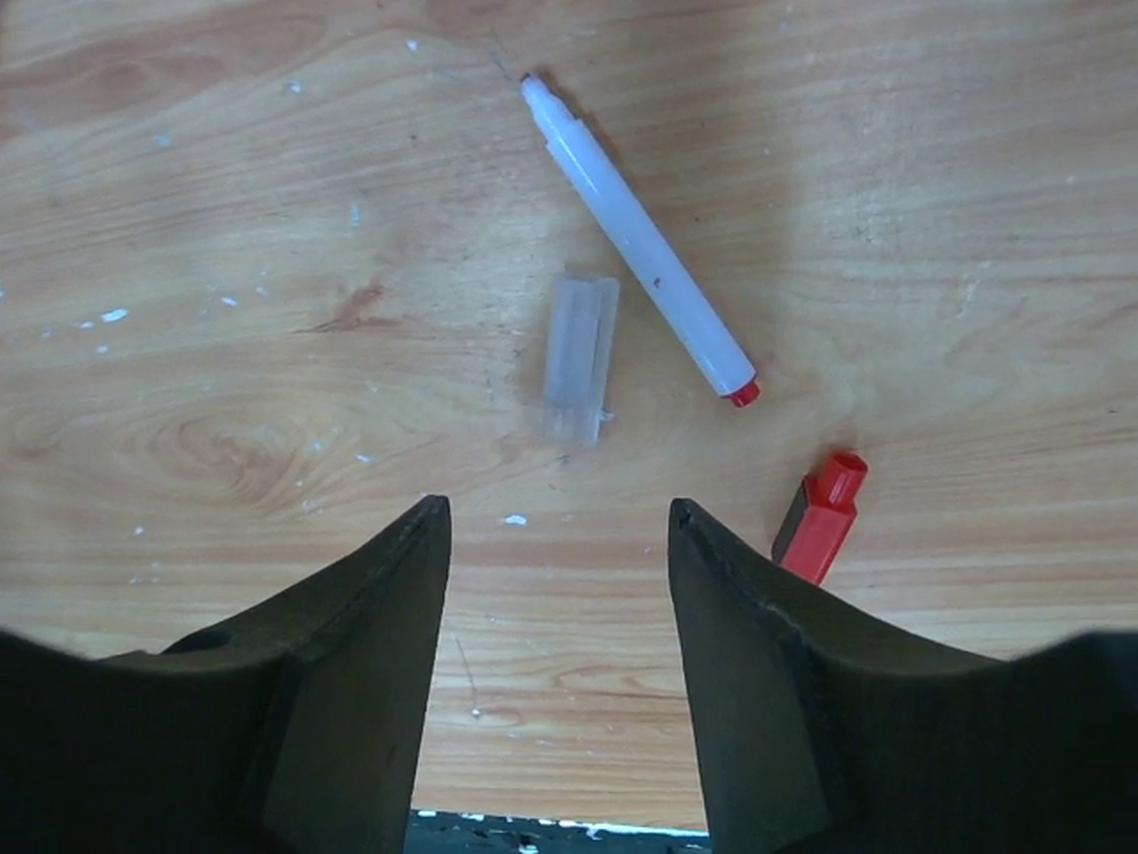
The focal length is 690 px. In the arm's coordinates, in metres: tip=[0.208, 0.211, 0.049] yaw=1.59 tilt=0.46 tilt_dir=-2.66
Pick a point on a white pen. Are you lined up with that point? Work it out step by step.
White pen: pixel (571, 143)
Going straight down, the gripper lands at: (565, 444)
Gap right in the picture ≈ 0.002 m
Gap up in the picture ≈ 0.073 m
Picture right, in the arm's axes = (cos(yaw), sin(yaw)) = (cos(1.59), sin(1.59)) = (-0.019, 1.000)
Picture up, in the arm's axes = (-sin(yaw), cos(yaw)) = (-1.000, -0.019)
Move = gap right * picture right + gap up * picture up = 0.002 * (-0.019, 1.000) + 0.073 * (-1.000, -0.019) = (-0.073, 0.001) m
Goal = tip + move = (0.208, 0.211) + (-0.073, 0.001) = (0.135, 0.212) m
Distance to move = sqrt((-0.073)^2 + 0.001^2) = 0.073 m
Lined up (within 0.02 m)? 0.073 >= 0.02, so no
